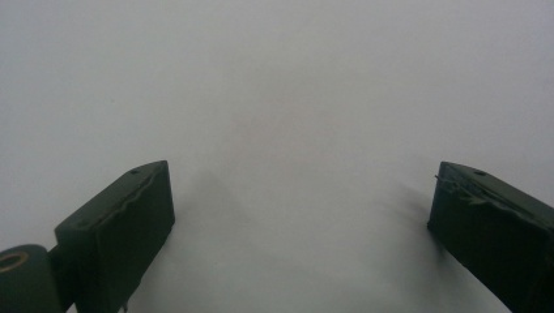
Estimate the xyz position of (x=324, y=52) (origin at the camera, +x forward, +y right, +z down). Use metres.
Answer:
(0.140, 0.024, -0.051)

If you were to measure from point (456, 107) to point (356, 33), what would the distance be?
61mm

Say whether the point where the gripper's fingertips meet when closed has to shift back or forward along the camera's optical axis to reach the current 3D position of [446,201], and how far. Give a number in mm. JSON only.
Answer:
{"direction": "back", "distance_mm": 33}

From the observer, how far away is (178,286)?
0.09m

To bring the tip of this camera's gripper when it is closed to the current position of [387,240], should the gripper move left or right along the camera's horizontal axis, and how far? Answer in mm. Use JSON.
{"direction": "right", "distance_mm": 30}

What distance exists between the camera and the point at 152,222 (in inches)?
2.92

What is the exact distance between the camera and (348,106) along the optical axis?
0.12 metres

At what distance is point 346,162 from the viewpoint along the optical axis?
0.367 ft

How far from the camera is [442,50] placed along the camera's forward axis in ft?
0.46

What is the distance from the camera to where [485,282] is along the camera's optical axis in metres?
0.07

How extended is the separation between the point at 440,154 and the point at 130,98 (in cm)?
13.5

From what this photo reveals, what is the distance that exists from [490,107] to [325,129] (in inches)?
2.93

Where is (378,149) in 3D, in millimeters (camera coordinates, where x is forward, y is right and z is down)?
(114, 41, -3)

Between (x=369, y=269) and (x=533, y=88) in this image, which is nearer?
(x=369, y=269)

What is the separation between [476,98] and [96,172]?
0.16 m

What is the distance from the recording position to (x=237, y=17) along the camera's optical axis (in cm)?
15.2

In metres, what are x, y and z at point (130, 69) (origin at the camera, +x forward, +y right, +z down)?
(0.135, -0.070, -0.041)

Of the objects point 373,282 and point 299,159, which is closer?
point 373,282

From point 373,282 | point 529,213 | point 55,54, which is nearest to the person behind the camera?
point 529,213

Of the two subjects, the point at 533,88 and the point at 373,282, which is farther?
the point at 533,88

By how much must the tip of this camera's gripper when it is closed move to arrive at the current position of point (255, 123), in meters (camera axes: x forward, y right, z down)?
(0.008, -0.018, -0.020)

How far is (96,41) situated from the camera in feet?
0.47

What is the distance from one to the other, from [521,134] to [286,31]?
0.379ft

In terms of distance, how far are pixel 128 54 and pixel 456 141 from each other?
155 mm

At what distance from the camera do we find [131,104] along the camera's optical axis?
125 mm

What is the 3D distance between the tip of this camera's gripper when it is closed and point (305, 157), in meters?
0.007

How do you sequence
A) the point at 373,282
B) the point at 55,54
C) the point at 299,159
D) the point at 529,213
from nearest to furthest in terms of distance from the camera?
the point at 529,213
the point at 373,282
the point at 299,159
the point at 55,54
